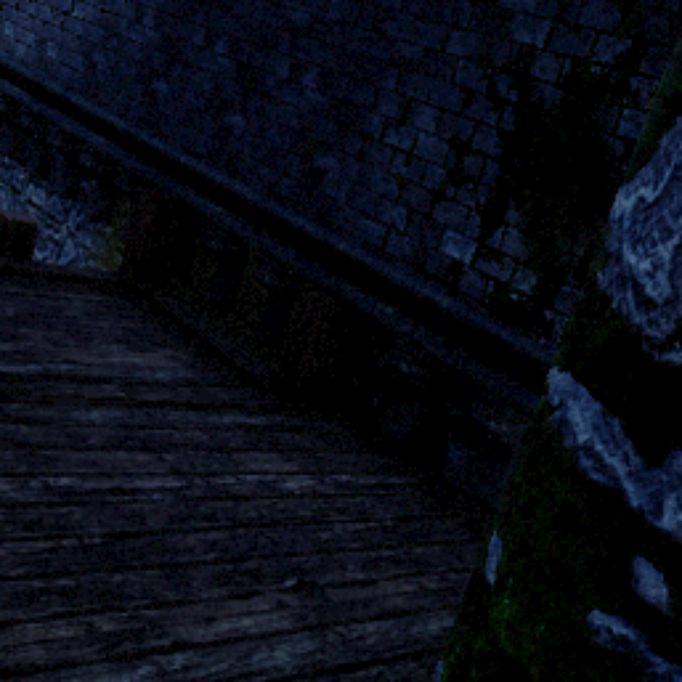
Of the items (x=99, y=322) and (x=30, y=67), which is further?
(x=30, y=67)

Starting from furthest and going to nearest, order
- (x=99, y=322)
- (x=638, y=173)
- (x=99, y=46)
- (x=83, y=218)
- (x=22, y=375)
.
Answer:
(x=83, y=218), (x=99, y=46), (x=99, y=322), (x=22, y=375), (x=638, y=173)

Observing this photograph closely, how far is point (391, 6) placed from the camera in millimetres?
6756

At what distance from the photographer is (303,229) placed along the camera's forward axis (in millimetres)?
7352

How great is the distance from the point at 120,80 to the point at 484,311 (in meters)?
6.02

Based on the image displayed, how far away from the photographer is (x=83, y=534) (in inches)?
185

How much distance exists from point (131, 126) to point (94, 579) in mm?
6542

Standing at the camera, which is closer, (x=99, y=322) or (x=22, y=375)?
(x=22, y=375)

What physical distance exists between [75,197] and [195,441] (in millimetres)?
6836

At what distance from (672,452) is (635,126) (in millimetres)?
3193

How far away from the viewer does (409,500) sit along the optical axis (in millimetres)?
6154

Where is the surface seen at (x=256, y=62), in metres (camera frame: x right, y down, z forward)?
(-0.67, -2.46, 8.14)

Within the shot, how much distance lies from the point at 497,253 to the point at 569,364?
306 centimetres

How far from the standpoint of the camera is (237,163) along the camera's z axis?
27.2 feet

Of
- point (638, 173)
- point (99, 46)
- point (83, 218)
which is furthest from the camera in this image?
point (83, 218)

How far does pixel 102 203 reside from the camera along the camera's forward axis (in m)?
11.2

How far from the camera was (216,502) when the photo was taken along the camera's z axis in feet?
17.6

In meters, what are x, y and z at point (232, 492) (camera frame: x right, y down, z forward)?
(-0.65, 0.99, 5.57)

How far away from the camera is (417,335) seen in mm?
6417

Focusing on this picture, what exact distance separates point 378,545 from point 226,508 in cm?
96

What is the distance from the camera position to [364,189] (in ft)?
22.6

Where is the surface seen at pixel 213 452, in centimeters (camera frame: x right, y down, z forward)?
(-83, 79, 606)
